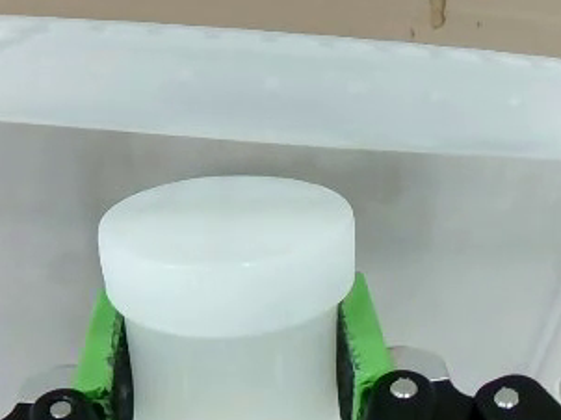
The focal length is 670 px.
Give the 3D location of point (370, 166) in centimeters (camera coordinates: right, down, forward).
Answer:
(2.2, -1.0, 16.3)

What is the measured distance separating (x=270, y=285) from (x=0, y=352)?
108mm

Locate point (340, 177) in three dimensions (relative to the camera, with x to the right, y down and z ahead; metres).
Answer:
(0.015, -0.008, 0.164)

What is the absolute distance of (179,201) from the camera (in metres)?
0.133

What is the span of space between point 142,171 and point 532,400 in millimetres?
102

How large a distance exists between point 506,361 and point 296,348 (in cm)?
10.2

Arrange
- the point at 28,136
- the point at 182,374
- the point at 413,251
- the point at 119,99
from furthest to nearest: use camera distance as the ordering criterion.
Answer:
the point at 413,251 → the point at 28,136 → the point at 182,374 → the point at 119,99

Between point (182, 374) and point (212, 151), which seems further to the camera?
point (212, 151)

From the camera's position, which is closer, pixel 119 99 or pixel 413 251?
pixel 119 99

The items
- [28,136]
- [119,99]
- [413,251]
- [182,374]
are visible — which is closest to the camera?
[119,99]

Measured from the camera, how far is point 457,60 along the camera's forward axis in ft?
0.432

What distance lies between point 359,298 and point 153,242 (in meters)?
0.045

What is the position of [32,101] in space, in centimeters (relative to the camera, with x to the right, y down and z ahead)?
(-3.0, -1.3, 7.6)

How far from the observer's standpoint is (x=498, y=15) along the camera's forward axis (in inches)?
5.75

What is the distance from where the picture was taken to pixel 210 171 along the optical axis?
0.160 meters

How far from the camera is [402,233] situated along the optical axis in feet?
0.567

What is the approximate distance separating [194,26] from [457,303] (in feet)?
0.345

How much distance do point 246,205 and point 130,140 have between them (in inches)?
1.55

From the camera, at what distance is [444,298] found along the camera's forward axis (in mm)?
185

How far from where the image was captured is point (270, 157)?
0.524 ft

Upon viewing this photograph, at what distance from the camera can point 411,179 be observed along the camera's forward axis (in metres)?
0.165

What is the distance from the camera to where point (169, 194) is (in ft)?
0.444

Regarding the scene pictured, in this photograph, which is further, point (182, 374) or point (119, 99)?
point (182, 374)
